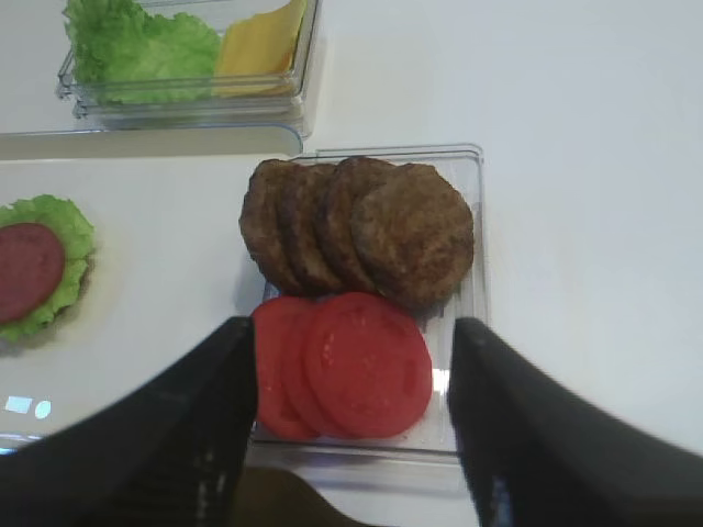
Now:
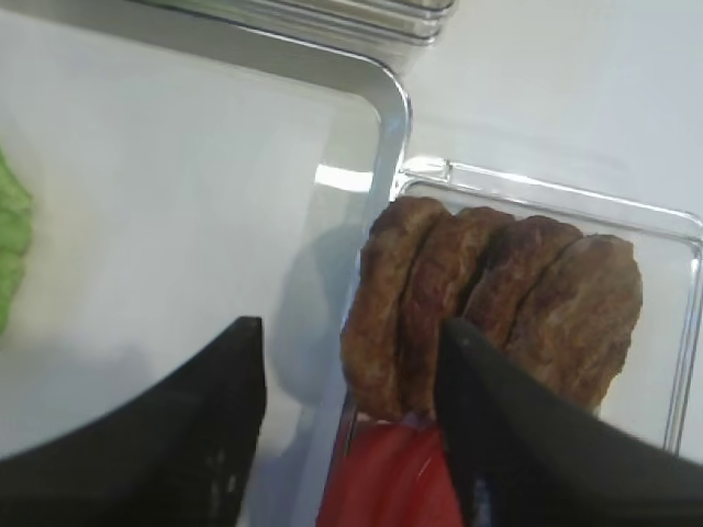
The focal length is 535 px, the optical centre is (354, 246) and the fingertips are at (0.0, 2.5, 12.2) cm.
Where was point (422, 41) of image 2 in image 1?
[294, 97]
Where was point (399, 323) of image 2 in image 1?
[277, 216]
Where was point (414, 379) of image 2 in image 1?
[289, 244]
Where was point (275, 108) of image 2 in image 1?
[230, 170]
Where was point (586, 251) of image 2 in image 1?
[394, 169]
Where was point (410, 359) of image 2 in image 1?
[284, 233]
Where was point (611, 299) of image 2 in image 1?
[433, 203]
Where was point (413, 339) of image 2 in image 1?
[286, 223]
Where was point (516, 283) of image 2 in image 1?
[346, 184]
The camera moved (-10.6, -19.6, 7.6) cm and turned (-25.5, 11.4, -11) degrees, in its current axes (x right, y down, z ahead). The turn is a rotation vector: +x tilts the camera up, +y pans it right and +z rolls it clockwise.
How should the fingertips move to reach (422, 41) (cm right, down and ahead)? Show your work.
Match in image 1: (294, 97)
Lens distortion: small
Corrected for the turn = (294, 97) rotated by (25.5, -11.4, 11) degrees = (215, -261)
Disparity in y = -261 - 41 = -302 px
Pixels from centre = -261 - 246 = -507 px
Depth = (focal length * move down - pixels from centre * move ahead) / disparity = (535 * (-19.6) - (-507) * 7.6) / (-302) = (-10486 - (-3853.2)) / (-302) = -6632.8 / (-302) = 22.0 cm
Right of the camera = (x - centre x) * depth / focal length = (422 - 354) * 22.0 / 535 = 2.8 cm
Down from the camera = (y - centre y) * depth / focal length = (41 - 246) * 22.0 / 535 = -8.4 cm
Offset = (right, down, depth) - fingertips = (2.8, -8.4, 22.0) - (0.0, 2.5, 12.2) = (2.8, -10.9, 9.8) cm
Would the fingertips close on that exact spot? no
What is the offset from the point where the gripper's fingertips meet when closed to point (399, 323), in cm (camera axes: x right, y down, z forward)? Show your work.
Match in image 1: (277, 216)
Lens distortion: small
Corrected for the turn = (277, 216) rotated by (25.5, -11.4, 11) degrees = (177, -86)
Disparity in y = -86 - 323 = -409 px
Pixels from centre = -86 - 246 = -332 px
Depth = (focal length * move down - pixels from centre * move ahead) / disparity = (535 * (-19.6) - (-332) * 7.6) / (-409) = (-10486 - (-2523.2)) / (-409) = -7962.8 / (-409) = 19.5 cm
Right of the camera = (x - centre x) * depth / focal length = (399 - 354) * 19.5 / 535 = 1.6 cm
Down from the camera = (y - centre y) * depth / focal length = (323 - 246) * 19.5 / 535 = 2.8 cm
Offset = (right, down, depth) - fingertips = (1.6, 2.8, 19.5) - (0.0, 2.5, 12.2) = (1.6, 0.3, 7.3) cm
Would the fingertips close on that exact spot? no
